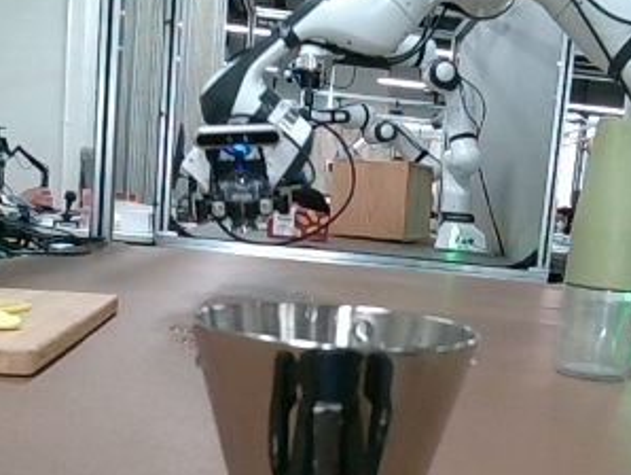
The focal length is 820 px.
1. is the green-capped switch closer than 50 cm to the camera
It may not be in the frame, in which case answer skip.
skip
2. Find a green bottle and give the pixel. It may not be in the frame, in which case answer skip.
(608,238)
